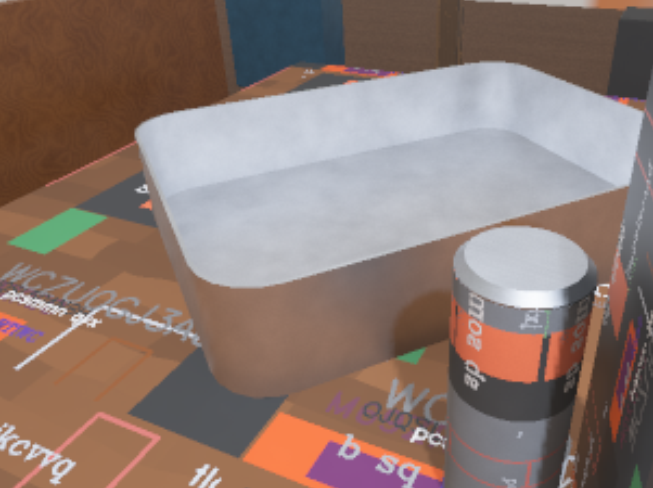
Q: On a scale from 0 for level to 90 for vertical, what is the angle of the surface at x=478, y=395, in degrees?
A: 90
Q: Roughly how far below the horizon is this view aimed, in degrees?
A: 31
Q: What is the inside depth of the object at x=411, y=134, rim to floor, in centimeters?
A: 7.4
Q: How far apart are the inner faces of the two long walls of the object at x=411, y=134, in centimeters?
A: 29.2
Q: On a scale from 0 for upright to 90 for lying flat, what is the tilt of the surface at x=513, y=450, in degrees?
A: 0
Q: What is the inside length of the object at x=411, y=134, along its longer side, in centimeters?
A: 38.6
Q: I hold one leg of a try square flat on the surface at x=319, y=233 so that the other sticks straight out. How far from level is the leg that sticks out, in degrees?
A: 90
